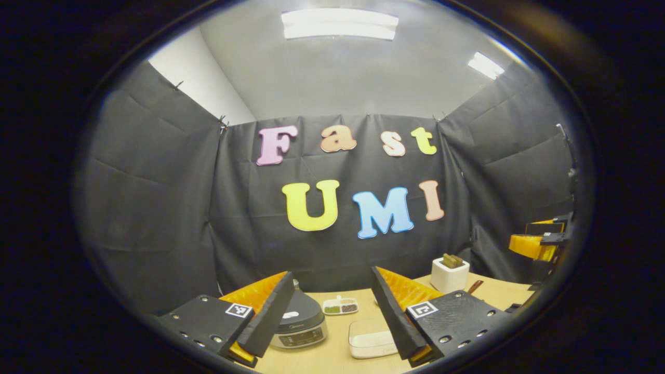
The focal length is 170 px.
Estimate the camera's range to pixel column 463, row 113. I need it in cm. A rough figure will do.

Approximately 103 centimetres

For this image, is pixel column 325, row 204 less than 43 centimetres away from the camera?

No

Which is nearer to us in this shot, pixel column 419, row 91 or pixel column 351, row 141?

Pixel column 351, row 141

How far does pixel column 261, row 244 lie from the point of view of this shot? I need it in cm. A rough figure will do.

Approximately 90 centimetres

